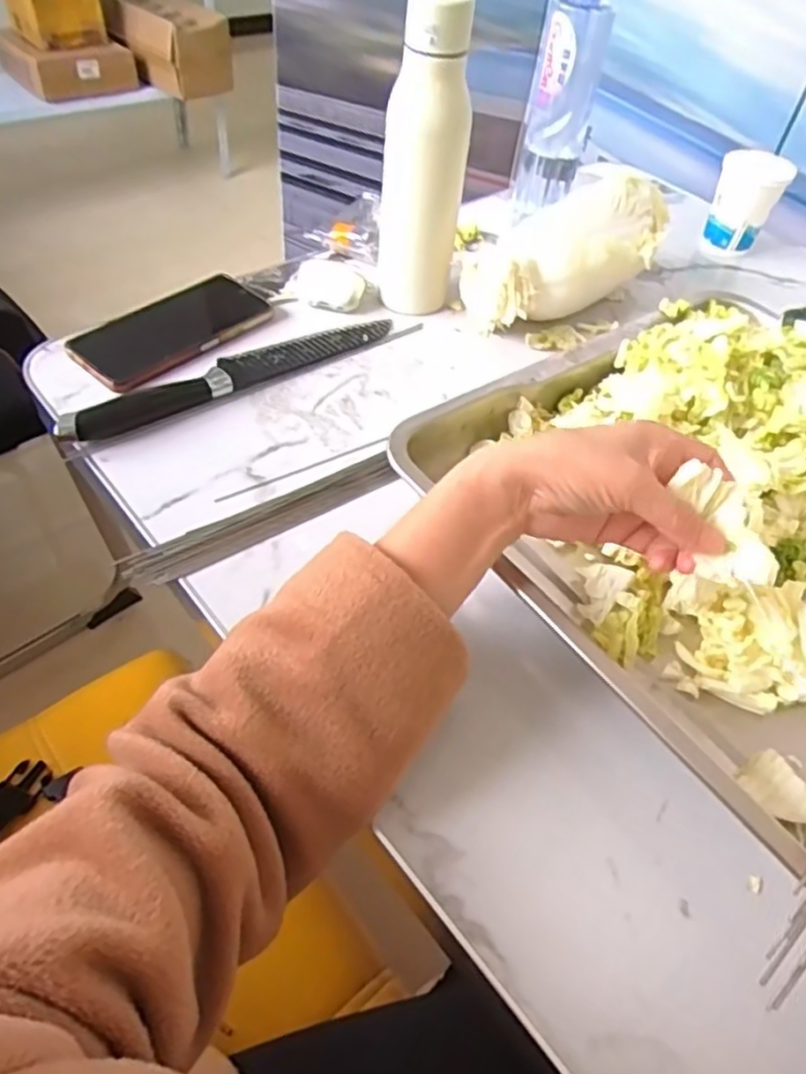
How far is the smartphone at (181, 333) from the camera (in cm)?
60.0
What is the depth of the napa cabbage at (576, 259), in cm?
63.5
